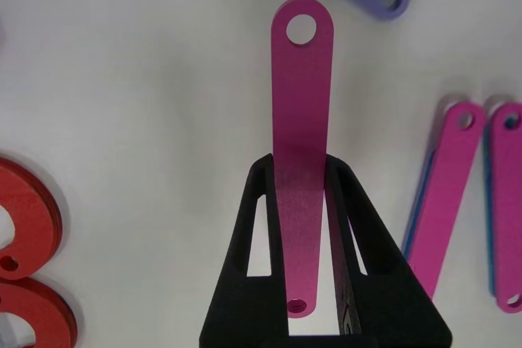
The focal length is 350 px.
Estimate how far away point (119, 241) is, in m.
0.192
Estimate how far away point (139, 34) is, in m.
0.161
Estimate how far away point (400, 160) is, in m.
0.187
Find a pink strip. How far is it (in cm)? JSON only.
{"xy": [301, 61], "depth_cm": 10.7}
